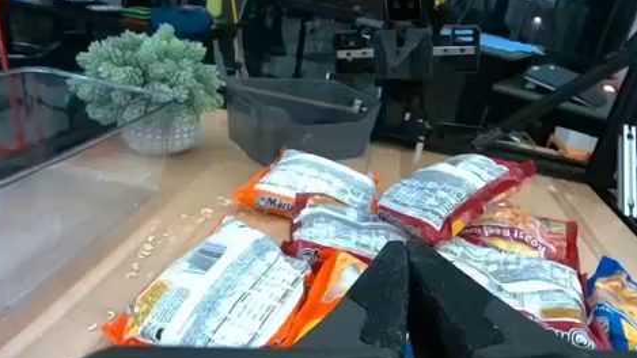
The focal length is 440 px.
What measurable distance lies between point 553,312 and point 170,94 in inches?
16.20

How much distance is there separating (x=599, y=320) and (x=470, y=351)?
0.329 m

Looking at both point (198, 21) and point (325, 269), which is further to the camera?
point (198, 21)

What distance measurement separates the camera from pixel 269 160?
580mm

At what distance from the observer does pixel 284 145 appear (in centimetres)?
57.8

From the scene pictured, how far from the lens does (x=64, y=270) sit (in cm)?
34.4

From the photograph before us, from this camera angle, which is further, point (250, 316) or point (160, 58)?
point (160, 58)

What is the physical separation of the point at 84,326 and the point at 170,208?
16.3 centimetres

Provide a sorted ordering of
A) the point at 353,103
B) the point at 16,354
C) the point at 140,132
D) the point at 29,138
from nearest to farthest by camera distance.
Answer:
the point at 16,354 < the point at 140,132 < the point at 29,138 < the point at 353,103

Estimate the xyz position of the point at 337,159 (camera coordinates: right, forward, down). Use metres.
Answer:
(0.028, 0.609, -0.027)

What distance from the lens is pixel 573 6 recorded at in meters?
3.244

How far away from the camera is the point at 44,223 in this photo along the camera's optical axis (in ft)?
1.021

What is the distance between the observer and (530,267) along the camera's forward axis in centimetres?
33.0

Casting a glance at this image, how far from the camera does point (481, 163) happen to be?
39.8 cm

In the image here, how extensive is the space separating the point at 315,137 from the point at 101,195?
0.281 m

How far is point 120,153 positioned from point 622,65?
26.95 inches

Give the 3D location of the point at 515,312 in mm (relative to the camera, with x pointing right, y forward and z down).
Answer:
(31, 65, 21)

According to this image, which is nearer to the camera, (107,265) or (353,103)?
(107,265)

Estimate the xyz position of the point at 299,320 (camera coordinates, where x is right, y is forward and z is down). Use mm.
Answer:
(-11, 284, 91)

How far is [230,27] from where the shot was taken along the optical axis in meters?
2.419

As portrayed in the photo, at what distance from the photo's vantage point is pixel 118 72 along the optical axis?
47.4 centimetres

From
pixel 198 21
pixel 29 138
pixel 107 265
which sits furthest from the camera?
pixel 198 21

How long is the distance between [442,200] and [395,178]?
24.3 centimetres
